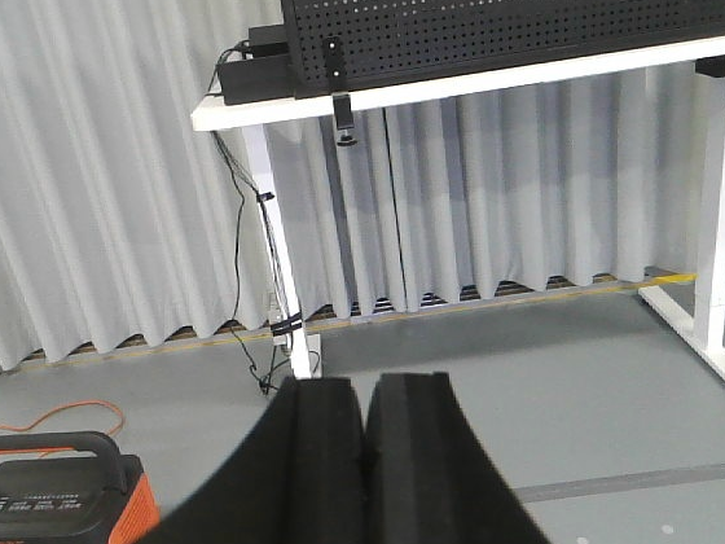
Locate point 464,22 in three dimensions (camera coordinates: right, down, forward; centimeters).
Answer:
(17.2, -42.3, 107.4)

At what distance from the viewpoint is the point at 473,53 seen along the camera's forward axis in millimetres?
1095

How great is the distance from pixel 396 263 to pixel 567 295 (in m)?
0.570

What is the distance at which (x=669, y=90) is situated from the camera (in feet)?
5.998

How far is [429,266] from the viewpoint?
203.3 centimetres

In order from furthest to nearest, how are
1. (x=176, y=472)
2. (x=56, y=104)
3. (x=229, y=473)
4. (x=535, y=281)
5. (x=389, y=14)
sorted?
(x=535, y=281) > (x=56, y=104) > (x=176, y=472) > (x=389, y=14) > (x=229, y=473)

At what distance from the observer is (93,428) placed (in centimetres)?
172.7

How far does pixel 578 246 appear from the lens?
1995 mm

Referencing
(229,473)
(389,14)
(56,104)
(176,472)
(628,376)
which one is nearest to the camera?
(229,473)

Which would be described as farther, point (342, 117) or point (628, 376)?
point (628, 376)

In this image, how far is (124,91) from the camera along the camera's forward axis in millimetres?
1764

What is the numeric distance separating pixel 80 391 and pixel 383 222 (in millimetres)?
1023

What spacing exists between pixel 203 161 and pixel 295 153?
267mm

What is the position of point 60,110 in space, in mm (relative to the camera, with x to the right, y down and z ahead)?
(-861, -460, 1824)

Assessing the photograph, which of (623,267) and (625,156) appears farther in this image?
(623,267)

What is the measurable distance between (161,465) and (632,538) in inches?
41.26

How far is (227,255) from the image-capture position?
1980mm

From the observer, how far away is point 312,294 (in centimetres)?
206.2

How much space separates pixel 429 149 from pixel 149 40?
0.831m

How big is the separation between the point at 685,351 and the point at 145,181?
1.583 meters

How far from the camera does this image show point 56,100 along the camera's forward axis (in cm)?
181.1

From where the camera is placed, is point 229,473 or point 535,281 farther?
point 535,281

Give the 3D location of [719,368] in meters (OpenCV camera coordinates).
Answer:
(0.882, 0.238, 1.593)
